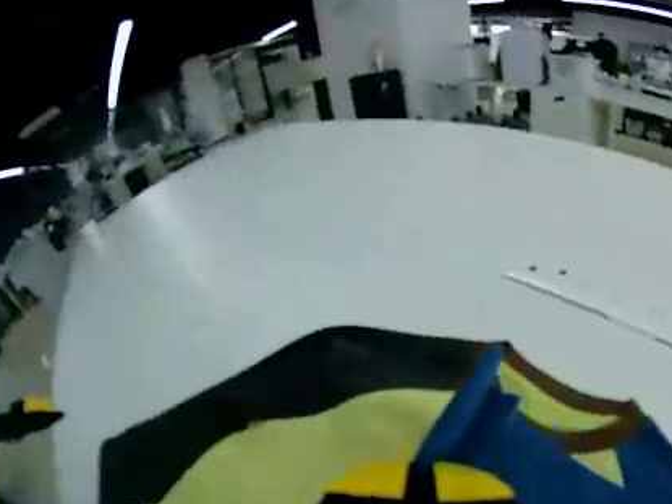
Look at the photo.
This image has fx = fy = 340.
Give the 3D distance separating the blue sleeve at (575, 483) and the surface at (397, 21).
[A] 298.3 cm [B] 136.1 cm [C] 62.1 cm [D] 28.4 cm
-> A
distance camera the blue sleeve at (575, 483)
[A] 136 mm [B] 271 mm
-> A
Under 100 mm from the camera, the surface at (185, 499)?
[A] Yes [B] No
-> B
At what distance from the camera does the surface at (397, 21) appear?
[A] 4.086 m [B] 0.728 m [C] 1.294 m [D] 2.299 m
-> D
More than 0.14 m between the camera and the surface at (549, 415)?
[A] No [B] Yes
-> B
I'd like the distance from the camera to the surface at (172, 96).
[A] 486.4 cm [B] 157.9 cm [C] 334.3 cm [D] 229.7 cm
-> A
